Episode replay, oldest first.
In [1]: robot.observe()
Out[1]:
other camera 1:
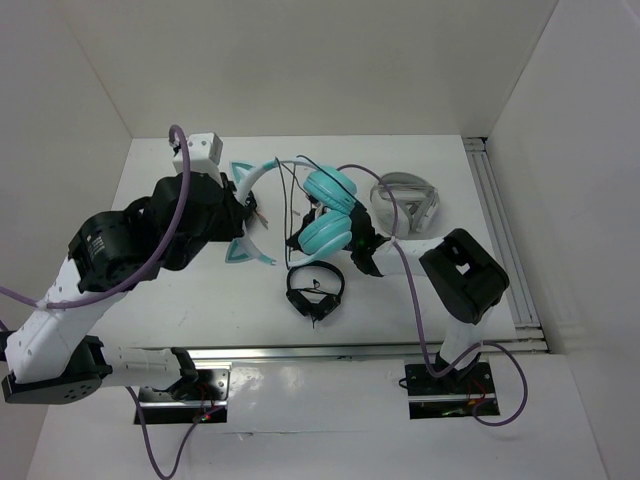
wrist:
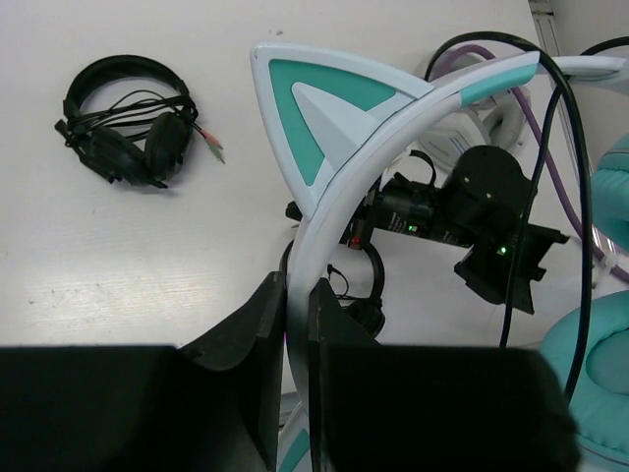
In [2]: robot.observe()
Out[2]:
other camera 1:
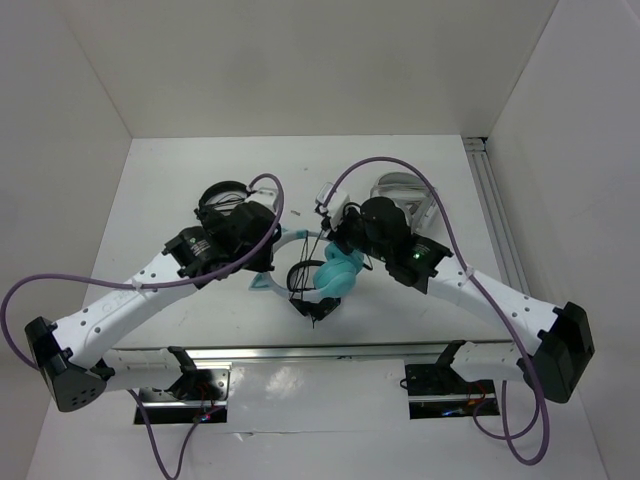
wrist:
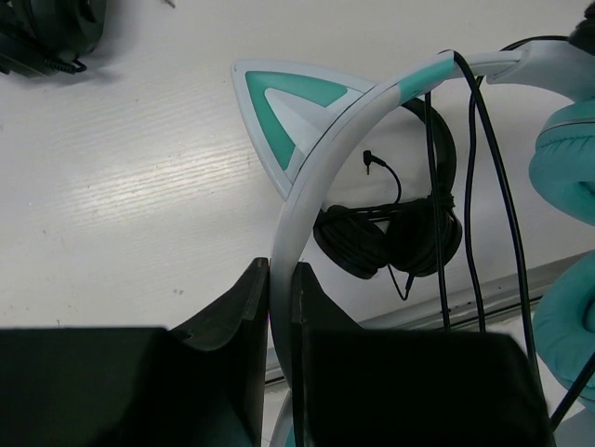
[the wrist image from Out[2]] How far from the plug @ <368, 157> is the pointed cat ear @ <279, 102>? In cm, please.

21.4 centimetres

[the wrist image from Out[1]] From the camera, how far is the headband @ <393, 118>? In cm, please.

10.8 centimetres

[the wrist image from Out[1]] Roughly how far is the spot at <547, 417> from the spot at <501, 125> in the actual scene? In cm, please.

64.0 centimetres

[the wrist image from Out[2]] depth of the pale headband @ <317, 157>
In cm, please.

12.8 centimetres

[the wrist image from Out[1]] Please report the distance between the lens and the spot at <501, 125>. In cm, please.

58.3 centimetres

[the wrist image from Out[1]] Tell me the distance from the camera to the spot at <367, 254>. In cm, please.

57.4 centimetres

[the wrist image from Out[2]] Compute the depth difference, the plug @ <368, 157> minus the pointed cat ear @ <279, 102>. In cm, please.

20.0 centimetres

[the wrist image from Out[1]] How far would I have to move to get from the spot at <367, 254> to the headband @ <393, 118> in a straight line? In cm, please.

47.3 centimetres

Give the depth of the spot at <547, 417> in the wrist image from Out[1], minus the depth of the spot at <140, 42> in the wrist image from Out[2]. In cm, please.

-28.5 centimetres

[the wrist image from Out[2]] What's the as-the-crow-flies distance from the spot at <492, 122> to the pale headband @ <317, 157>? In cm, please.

30.1 centimetres

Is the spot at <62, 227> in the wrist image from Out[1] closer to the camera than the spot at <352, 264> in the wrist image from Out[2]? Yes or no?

No

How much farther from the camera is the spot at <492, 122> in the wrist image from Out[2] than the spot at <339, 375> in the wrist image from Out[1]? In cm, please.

31.3 centimetres

